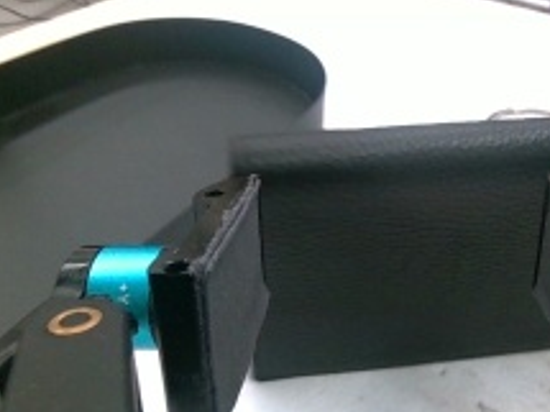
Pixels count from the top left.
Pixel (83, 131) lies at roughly 312 mm from the camera.
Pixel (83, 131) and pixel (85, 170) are 36 mm apart.
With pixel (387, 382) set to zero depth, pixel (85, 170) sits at 99 mm.
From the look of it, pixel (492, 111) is 339 mm from the camera.
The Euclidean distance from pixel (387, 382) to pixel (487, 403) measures 34 mm.
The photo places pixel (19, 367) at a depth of 64 mm.
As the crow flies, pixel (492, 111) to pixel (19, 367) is 331 mm.
